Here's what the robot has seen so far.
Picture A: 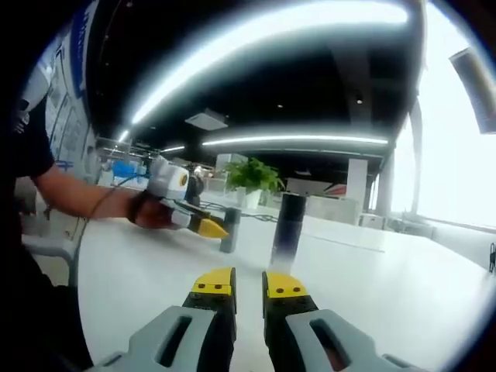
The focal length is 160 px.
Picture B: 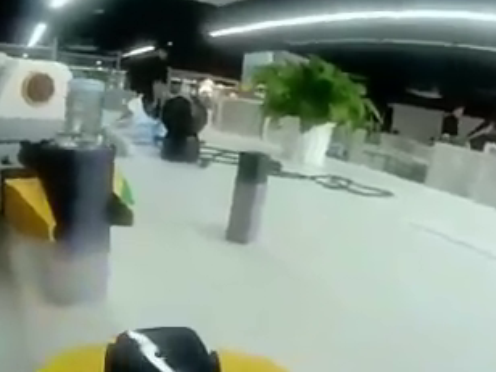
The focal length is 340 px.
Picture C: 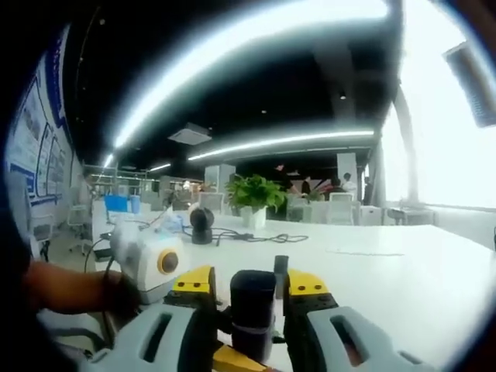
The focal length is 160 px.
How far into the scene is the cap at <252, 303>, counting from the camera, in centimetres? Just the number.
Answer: 8
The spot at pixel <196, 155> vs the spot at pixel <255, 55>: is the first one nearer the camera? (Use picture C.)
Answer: No.
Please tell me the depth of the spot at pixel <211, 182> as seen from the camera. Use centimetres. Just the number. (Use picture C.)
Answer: 536
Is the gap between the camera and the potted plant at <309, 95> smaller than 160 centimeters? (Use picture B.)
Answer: Yes.
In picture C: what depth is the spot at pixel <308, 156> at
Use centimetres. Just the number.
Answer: 516
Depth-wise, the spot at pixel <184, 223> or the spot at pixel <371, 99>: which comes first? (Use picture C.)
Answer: spot at pixel <184, 223>
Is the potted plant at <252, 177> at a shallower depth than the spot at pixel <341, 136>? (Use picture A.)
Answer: Yes.
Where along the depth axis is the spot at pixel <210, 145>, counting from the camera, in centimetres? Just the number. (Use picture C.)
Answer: 453
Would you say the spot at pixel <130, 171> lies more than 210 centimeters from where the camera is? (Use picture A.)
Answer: No.
